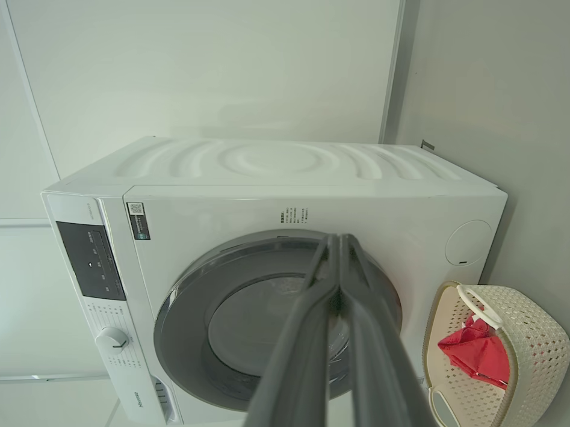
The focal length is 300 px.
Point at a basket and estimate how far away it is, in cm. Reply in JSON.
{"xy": [477, 408], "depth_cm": 60.2}
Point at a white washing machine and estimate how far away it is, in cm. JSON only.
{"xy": [193, 218], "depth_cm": 46.3}
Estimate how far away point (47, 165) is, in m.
0.900
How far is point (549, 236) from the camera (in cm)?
48.7
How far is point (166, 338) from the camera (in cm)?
51.8
